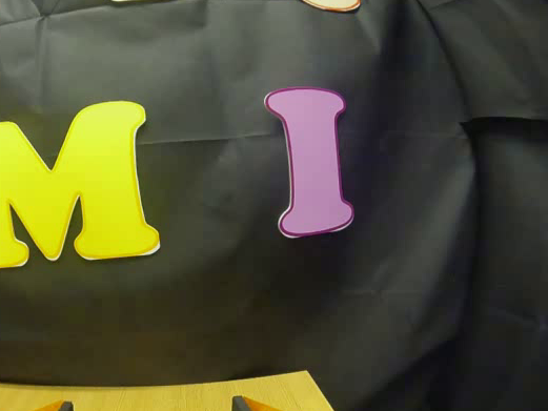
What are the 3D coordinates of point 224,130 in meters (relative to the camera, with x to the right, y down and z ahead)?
(-0.079, -0.149, 0.579)

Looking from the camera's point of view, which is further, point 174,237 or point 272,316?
point 272,316

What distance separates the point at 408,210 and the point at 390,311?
0.248 metres

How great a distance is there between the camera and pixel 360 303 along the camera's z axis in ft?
2.255

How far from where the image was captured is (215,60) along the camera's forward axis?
0.582 metres

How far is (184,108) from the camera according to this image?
55.9cm

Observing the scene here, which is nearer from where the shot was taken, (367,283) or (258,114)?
(258,114)

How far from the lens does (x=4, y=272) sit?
1.479ft

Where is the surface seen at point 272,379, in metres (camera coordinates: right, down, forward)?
(0.025, 0.435, 0.674)

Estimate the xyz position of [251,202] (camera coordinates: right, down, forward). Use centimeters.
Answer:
(-3.8, -0.6, 59.4)

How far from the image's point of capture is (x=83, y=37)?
0.506m

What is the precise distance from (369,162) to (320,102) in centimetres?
16.1

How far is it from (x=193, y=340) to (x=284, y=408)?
9.94 inches

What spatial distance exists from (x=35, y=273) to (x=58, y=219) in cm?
12.6

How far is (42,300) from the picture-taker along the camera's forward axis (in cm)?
47.7

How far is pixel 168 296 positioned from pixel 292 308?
0.250m

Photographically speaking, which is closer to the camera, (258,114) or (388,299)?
(258,114)

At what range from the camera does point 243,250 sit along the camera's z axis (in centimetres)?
59.7

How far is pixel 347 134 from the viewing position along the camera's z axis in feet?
2.146

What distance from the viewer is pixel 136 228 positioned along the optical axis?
52.9cm

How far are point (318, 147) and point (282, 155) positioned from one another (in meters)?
0.076
